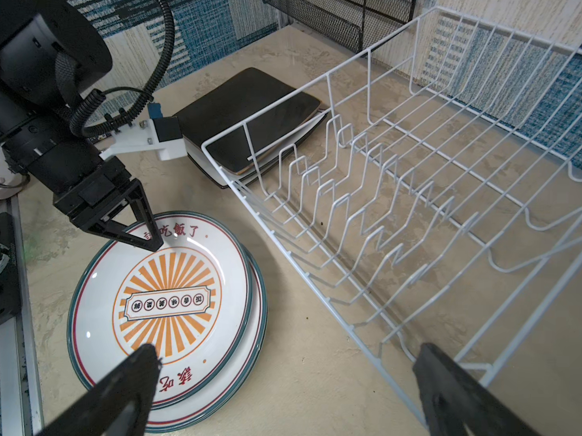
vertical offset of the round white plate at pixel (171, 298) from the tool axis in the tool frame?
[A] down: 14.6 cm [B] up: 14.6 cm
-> A
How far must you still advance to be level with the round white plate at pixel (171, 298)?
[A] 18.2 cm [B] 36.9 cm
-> A
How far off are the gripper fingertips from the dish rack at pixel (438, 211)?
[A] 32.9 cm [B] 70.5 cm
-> A
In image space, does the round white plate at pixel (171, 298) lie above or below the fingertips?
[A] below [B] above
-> B
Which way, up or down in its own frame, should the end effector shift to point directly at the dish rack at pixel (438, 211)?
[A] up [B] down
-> B
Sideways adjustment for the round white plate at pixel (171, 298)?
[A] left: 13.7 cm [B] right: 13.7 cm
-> A
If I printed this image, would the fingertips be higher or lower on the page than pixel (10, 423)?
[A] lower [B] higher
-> B
